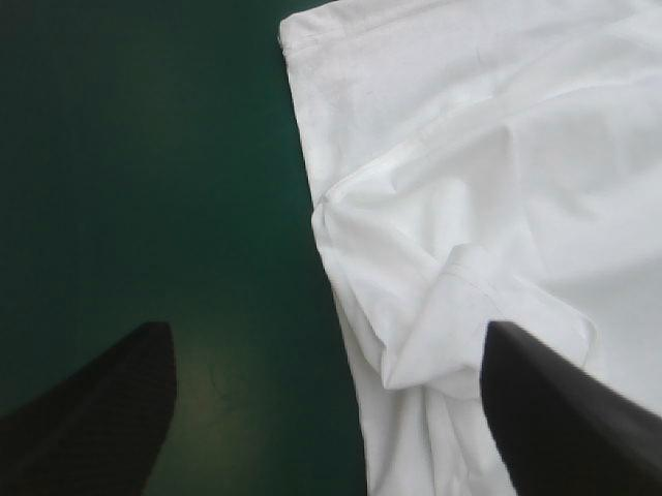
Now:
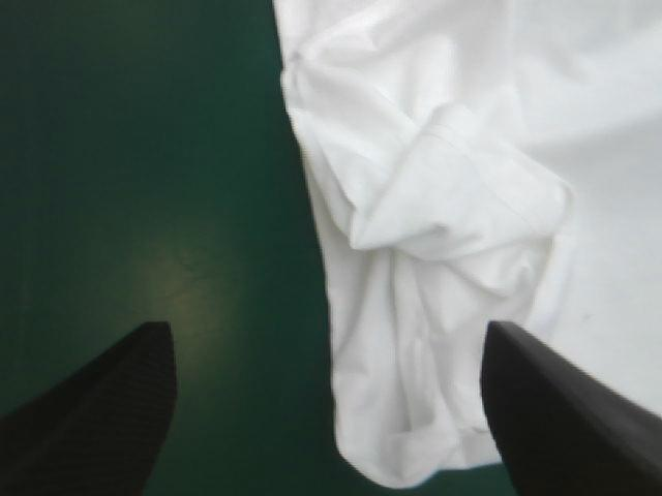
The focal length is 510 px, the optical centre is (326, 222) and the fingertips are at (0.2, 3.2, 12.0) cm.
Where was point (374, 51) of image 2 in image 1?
[395, 194]
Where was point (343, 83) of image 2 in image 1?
[368, 223]
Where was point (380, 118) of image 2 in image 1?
[403, 257]
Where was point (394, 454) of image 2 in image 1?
out of view
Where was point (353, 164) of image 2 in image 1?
[380, 302]
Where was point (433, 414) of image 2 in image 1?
out of view
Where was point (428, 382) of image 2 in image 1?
out of view
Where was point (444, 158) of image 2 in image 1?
[466, 298]
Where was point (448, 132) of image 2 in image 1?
[467, 272]
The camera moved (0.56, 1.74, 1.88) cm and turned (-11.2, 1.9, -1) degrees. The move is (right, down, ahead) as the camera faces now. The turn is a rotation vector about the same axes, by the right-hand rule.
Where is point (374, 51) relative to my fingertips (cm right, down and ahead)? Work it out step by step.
Match in image 1: (395, 194)
Lens distortion: small
Corrected for the turn = (395, 194) rotated by (11.2, -1.9, 1) degrees = (381, 93)
Disparity in y = 93 - 51 = 42 px
Pixels from centre = 93 - 222 = -129 px
Depth = (focal length * move down - pixels from centre * move ahead) / disparity = (510 * 1.74 - (-129) * 1.88) / 42 = (887.4 - (-242.52)) / 42 = 1129.92 / 42 = 26.9 cm
Right of the camera = (x - centre x) * depth / focal length = (374 - 326) * 26.9 / 510 = 2.5 cm
Down from the camera = (y - centre y) * depth / focal length = (51 - 222) * 26.9 / 510 = -9.0 cm
Offset = (right, down, depth) - fingertips = (2.5, -9.0, 26.9) - (0.2, 3.2, 12.0) = (2.3, -12.2, 14.9) cm
Between the fingers? no
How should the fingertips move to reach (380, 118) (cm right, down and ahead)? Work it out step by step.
Match in image 1: (403, 257)
Lens distortion: small
Corrected for the turn = (403, 257) rotated by (11.2, -1.9, 1) degrees = (386, 158)
Disparity in y = 158 - 118 = 40 px
Pixels from centre = 158 - 222 = -64 px
Depth = (focal length * move down - pixels from centre * move ahead) / disparity = (510 * 1.74 - (-64) * 1.88) / 40 = (887.4 - (-120.32)) / 40 = 1007.72 / 40 = 25.2 cm
Right of the camera = (x - centre x) * depth / focal length = (380 - 326) * 25.2 / 510 = 2.7 cm
Down from the camera = (y - centre y) * depth / focal length = (118 - 222) * 25.2 / 510 = -5.1 cm
Offset = (right, down, depth) - fingertips = (2.7, -5.1, 25.2) - (0.2, 3.2, 12.0) = (2.5, -8.3, 13.2) cm
Between the fingers? no
